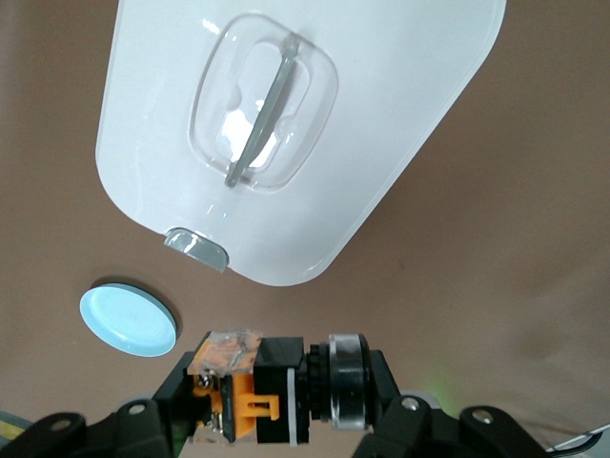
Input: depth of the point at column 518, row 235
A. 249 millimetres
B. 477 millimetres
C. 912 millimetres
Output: B.
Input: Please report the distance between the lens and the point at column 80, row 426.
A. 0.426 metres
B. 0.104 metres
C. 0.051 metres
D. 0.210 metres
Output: B.
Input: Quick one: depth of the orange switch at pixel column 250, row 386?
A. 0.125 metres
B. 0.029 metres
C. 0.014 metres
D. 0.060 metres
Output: A.
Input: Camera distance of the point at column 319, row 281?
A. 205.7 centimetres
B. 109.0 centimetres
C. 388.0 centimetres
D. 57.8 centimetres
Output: D.
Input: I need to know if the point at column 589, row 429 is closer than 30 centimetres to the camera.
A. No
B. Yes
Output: A.
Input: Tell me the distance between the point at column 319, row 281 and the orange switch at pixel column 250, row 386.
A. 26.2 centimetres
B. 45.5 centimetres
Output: B.
